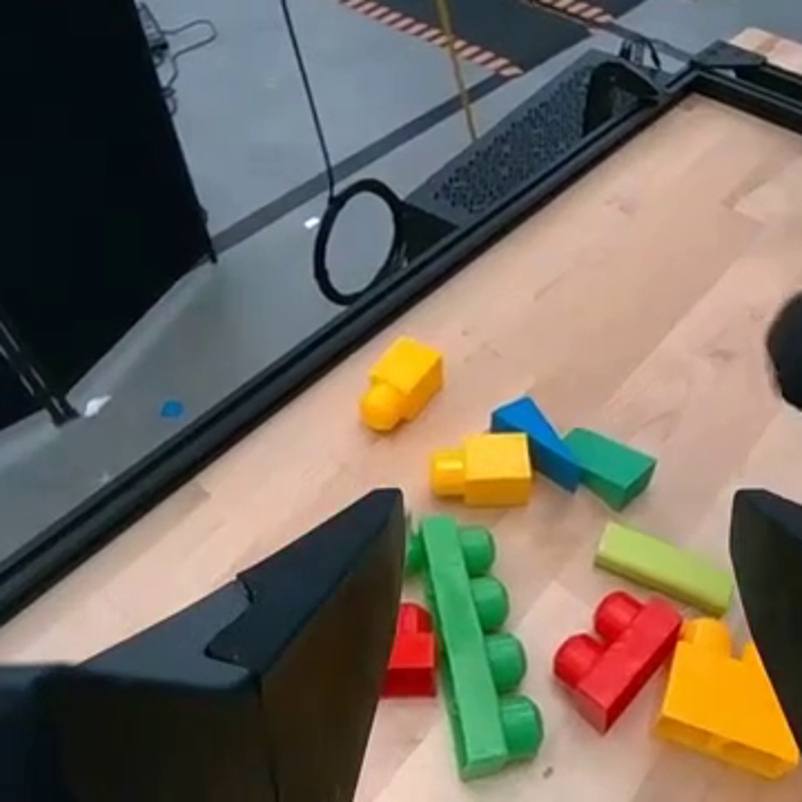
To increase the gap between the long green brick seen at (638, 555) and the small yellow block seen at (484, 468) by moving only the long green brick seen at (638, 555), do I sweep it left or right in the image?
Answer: Right
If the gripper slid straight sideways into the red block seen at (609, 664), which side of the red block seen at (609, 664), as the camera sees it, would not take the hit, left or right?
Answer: Right
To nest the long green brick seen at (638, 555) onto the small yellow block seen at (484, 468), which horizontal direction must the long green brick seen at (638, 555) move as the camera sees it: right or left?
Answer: Left
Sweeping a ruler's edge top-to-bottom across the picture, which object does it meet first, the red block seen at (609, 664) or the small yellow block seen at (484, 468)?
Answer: The small yellow block
